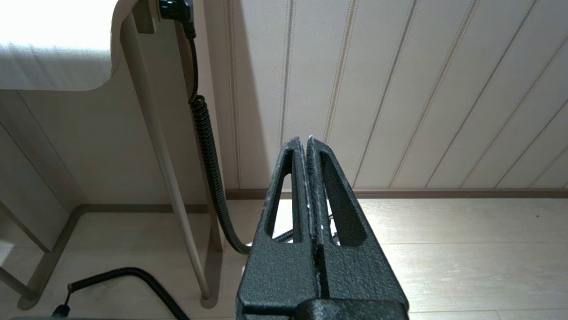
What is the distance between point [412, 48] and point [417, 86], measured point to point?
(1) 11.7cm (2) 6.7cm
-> 1
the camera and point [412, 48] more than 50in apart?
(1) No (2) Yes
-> 1
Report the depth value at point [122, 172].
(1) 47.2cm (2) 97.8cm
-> 2
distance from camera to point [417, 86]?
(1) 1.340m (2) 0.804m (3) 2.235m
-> 2
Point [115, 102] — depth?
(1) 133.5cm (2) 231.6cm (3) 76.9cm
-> 3
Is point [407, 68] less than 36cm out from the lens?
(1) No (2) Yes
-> 1
